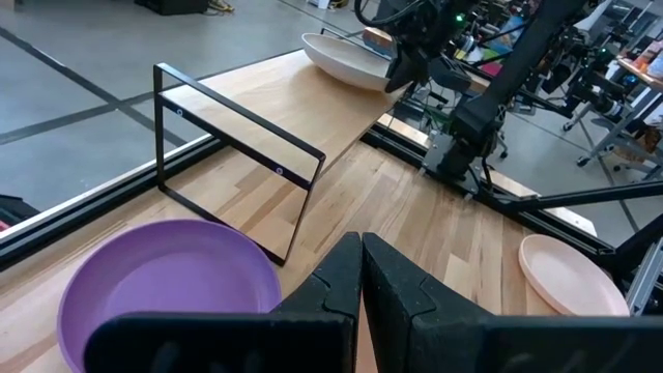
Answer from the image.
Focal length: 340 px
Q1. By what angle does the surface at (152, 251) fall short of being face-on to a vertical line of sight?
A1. 34°

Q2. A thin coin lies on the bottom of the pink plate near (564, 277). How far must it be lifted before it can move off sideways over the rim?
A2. 1.7 centimetres

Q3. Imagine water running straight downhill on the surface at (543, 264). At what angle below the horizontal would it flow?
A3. 1°

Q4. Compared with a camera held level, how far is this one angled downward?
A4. 37°

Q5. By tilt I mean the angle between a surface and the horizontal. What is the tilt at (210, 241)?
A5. 37°

